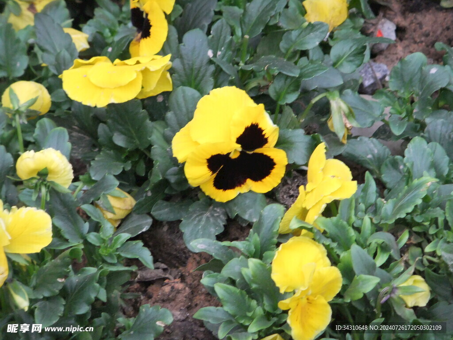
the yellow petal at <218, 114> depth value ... 36.2 cm.
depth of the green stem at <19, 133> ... 39.3 cm.
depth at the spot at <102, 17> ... 48.3 cm.
